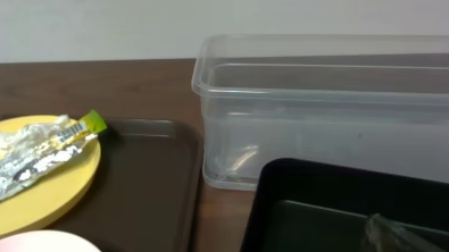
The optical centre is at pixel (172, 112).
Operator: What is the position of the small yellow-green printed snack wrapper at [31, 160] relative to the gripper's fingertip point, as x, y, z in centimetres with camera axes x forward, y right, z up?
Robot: [26.0, -13.6, -1.2]
